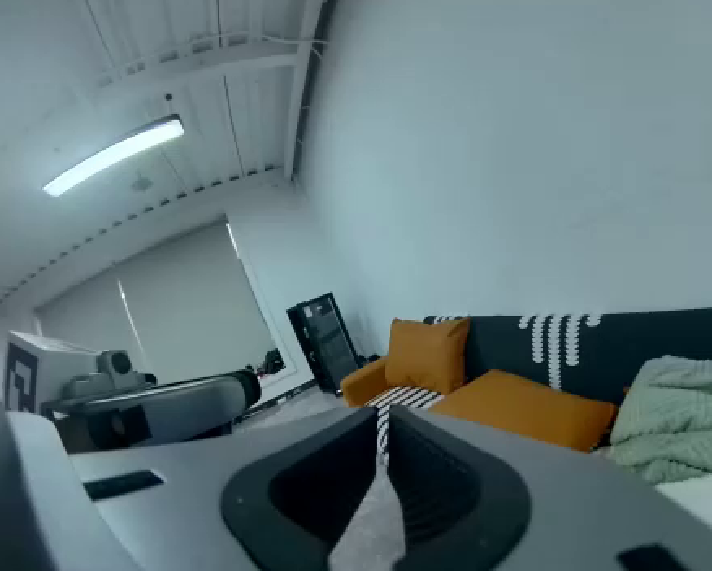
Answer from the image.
Find the depth of the spot at pixel (x=241, y=249). Answer in feet. Round it. 10 ft
Looking at this photo, what's the depth of the spot at pixel (x=577, y=244) (feet)? Round it. 2 ft
Order the spot at pixel (x=433, y=153) and the spot at pixel (x=262, y=327) by distance to the camera: which is closest? the spot at pixel (x=433, y=153)
Estimate the true distance between the spot at pixel (x=433, y=153) and the spot at pixel (x=577, y=244). Answer in feet. Round it. 2 ft
Checking: how far is the spot at pixel (x=364, y=306) from my camera right now (feet)? Round it. 9 ft
the camera and the spot at pixel (x=381, y=77) less than 9 ft apart? (Y/N) Y
